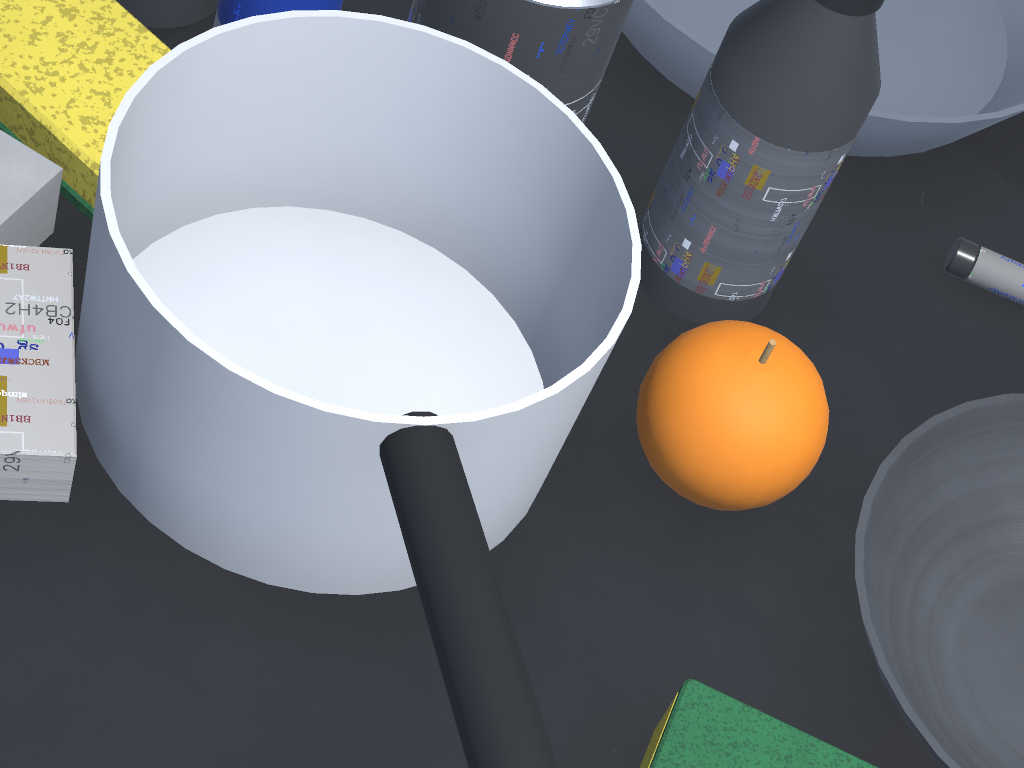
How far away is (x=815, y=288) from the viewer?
84.7cm

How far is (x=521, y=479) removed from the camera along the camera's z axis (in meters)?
0.696

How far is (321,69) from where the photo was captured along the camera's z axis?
2.451 feet

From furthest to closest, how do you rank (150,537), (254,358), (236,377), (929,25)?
(929,25)
(254,358)
(150,537)
(236,377)

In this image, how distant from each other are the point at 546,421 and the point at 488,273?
0.136 metres

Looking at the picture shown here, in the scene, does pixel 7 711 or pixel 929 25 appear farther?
pixel 929 25

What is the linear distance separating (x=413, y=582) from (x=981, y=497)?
210 mm

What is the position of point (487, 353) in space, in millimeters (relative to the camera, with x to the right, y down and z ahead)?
(-9, -11, 778)

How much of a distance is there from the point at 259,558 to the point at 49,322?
10.3 centimetres

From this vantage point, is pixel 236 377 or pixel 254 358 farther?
pixel 254 358

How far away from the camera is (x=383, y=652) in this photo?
27.42 inches

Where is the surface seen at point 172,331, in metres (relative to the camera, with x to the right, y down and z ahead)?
(-0.097, -0.015, 0.634)

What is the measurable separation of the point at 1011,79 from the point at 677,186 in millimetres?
225

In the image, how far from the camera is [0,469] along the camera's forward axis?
26.80 inches

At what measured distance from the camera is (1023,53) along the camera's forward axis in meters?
0.951

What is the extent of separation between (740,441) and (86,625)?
0.217 meters

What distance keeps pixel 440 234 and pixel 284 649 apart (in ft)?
0.591

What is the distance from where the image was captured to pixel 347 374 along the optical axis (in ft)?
2.481

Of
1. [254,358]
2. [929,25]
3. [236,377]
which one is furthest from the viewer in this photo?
[929,25]

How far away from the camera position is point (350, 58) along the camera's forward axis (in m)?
0.745

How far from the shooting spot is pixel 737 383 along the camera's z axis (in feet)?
2.381

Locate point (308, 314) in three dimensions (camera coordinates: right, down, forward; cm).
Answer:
(-7.1, -2.4, 76.8)

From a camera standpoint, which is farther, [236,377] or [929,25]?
[929,25]
